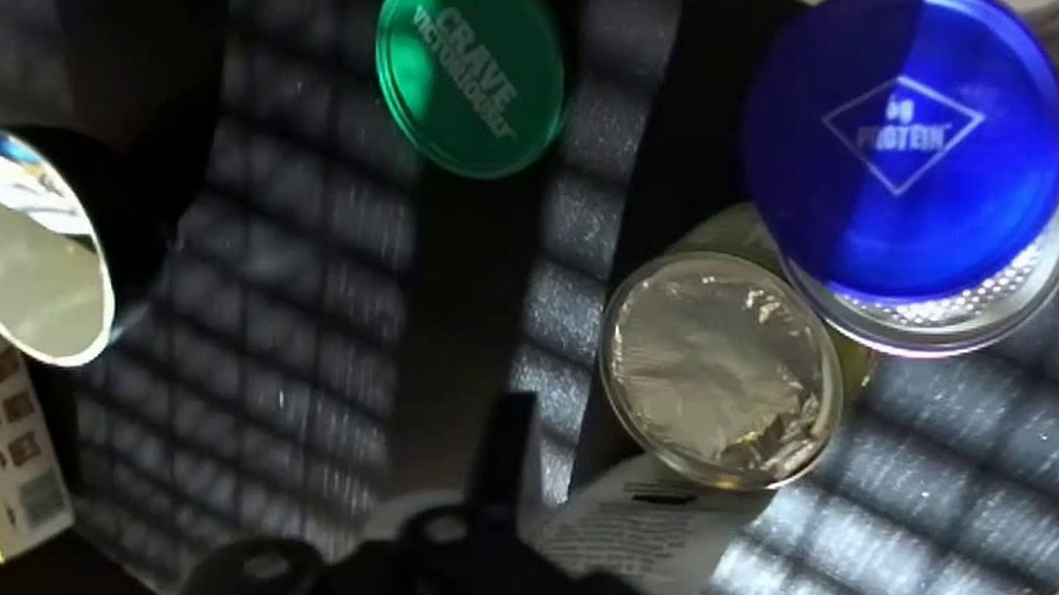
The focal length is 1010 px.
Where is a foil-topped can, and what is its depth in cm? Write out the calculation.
Position in the image: (722, 370)
Endpoints: (633, 273), (807, 468)
Apparent span = √((807 − 633)² + (468 − 273)²) = 261 px
Actual span ≈ 8.6 cm
Depth = focal length × actual span / apparent span = 1010 × 8.6 / 261 = 33.3 cm
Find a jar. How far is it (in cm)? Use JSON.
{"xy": [978, 316], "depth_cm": 27.6}
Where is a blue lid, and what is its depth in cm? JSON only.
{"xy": [910, 140], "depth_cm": 20.8}
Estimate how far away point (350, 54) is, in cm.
42.9
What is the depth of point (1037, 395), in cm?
35.1
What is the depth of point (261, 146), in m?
0.473
